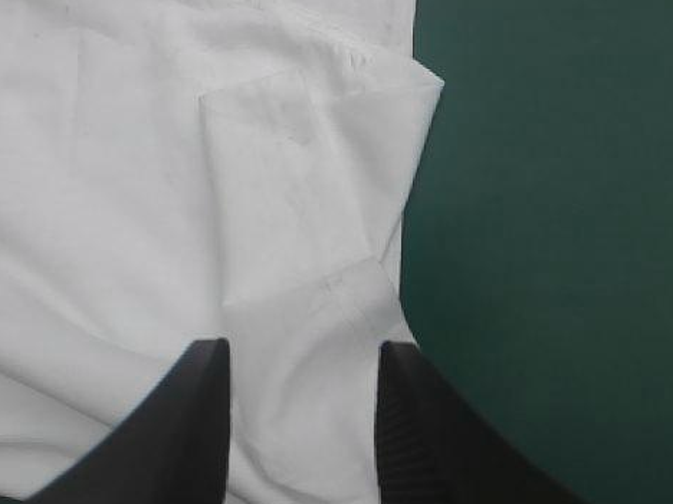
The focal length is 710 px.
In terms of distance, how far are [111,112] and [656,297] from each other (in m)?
0.242

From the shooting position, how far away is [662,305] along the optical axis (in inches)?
11.61

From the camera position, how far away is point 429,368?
0.110 metres

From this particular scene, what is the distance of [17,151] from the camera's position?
0.313 m

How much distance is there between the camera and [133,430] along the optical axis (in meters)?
0.089

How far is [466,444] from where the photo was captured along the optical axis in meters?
0.088

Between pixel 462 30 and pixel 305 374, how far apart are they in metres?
0.158

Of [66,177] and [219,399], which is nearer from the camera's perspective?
[219,399]

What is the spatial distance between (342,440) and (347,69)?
6.02 inches

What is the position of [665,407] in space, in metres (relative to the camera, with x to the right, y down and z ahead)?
(0.129, 0.061, 0.295)

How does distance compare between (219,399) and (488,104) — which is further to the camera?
(488,104)

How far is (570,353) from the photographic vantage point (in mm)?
299

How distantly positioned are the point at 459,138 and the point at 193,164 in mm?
116

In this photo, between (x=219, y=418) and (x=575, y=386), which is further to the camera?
(x=575, y=386)

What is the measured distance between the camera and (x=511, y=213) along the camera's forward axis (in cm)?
30.0

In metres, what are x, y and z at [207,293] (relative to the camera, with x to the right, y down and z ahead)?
(-0.056, 0.018, 0.309)

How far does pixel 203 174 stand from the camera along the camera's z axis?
0.308 metres

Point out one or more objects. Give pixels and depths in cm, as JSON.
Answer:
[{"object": "T-shirt", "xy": [52, 181], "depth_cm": 31.3}]
